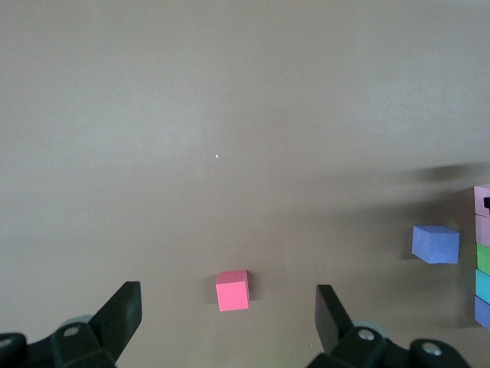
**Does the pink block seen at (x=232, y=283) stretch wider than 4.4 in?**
no

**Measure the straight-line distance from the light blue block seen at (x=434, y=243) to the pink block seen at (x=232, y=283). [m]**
0.408 m

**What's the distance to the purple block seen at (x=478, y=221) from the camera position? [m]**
0.626 m

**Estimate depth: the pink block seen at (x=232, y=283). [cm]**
59.9 cm

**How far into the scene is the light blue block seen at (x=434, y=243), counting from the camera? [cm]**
58.0 cm

